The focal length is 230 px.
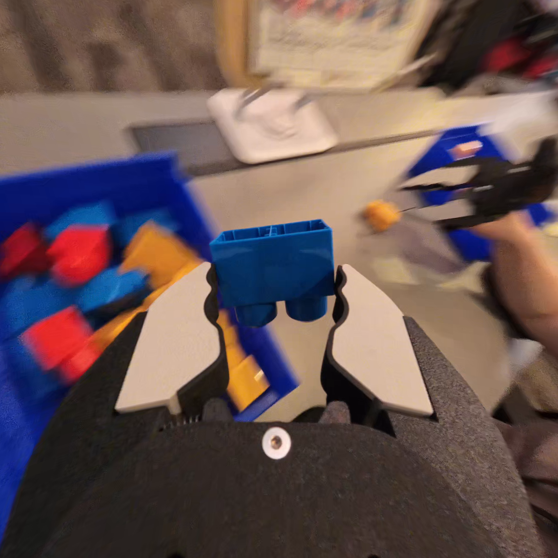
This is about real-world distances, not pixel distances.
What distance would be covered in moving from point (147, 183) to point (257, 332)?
21.4cm

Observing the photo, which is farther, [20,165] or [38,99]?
[38,99]

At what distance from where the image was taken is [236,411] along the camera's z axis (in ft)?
0.850

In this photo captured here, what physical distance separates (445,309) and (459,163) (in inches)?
10.38

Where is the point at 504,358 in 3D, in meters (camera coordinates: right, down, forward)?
(0.449, 0.159, 0.467)

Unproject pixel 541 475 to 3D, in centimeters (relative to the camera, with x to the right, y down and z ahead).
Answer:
(37.2, 27.9, 33.2)

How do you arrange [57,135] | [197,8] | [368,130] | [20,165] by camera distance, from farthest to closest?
1. [197,8]
2. [368,130]
3. [57,135]
4. [20,165]

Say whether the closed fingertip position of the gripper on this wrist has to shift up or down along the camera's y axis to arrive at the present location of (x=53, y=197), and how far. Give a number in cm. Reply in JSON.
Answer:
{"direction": "up", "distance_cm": 7.2}

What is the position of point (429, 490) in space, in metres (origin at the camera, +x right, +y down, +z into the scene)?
(0.028, 0.039, 0.043)

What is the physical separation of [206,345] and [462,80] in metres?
1.875

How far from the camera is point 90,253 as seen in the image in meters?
0.216

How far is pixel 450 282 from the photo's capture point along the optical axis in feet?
1.618

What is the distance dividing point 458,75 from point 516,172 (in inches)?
54.61

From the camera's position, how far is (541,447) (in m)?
0.364

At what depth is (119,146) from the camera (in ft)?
1.158

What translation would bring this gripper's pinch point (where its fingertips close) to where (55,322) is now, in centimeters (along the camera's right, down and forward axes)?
(-19.5, 4.6, 6.0)

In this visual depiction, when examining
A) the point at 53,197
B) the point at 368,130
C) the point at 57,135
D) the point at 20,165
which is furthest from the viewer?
the point at 368,130

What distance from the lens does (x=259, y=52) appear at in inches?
10.81

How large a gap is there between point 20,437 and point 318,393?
0.295 meters

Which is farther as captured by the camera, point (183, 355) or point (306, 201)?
point (306, 201)

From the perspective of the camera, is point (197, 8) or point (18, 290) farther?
point (197, 8)

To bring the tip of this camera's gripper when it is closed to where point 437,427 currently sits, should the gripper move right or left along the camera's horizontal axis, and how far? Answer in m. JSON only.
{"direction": "right", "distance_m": 0.039}

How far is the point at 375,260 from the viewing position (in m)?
0.445

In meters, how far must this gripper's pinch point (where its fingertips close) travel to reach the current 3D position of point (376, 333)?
0.076

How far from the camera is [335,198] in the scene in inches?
18.39

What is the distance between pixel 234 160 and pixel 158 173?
0.182m

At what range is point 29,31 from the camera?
1212 millimetres
